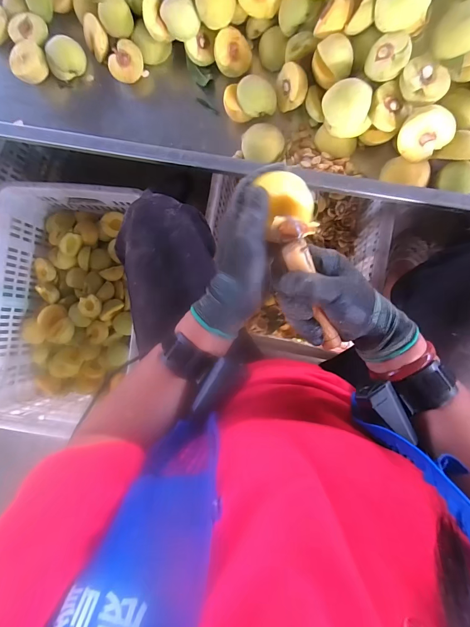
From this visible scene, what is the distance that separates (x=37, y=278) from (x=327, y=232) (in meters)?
0.735

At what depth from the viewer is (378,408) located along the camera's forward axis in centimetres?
31.8

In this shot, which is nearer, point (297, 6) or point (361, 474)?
point (361, 474)

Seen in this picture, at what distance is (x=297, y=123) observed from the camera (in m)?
0.513

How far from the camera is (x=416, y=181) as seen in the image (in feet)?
1.531

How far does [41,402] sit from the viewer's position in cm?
82.9

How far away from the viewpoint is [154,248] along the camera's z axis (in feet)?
1.443

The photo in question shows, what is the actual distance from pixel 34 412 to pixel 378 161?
0.868 m

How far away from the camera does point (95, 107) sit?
56.9 cm

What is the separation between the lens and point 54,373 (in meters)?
0.805

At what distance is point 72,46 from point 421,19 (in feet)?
1.733

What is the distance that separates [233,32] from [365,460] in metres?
0.599

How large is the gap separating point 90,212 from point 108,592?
0.779 meters

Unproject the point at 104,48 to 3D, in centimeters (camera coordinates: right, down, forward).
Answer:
(-21.5, -43.7, 53.5)

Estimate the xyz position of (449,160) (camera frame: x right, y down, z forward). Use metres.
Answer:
(0.304, -0.217, 0.460)

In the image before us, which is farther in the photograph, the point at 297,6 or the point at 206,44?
the point at 206,44

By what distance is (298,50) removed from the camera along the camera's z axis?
469 mm

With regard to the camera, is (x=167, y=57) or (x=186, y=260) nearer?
(x=186, y=260)

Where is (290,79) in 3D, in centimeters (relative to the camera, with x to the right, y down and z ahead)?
(8.3, -34.6, 47.9)

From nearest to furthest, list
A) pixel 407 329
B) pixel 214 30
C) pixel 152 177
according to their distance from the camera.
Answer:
pixel 407 329 → pixel 214 30 → pixel 152 177

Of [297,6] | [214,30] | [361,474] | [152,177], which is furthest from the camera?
[152,177]

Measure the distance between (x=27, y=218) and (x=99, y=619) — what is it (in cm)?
83.9

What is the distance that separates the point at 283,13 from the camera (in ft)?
1.526
